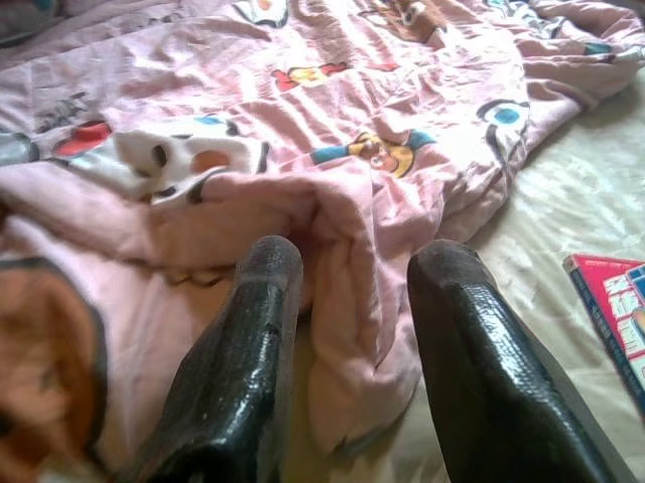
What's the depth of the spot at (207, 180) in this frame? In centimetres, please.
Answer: 24.8 centimetres.
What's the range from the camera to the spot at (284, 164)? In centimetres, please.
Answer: 32.1 centimetres.
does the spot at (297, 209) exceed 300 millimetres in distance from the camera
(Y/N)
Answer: N.
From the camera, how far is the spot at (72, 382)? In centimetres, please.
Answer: 20.2 centimetres.
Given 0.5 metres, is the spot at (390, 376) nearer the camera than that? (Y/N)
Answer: Y.
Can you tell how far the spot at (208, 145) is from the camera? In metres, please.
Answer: 0.298 metres.
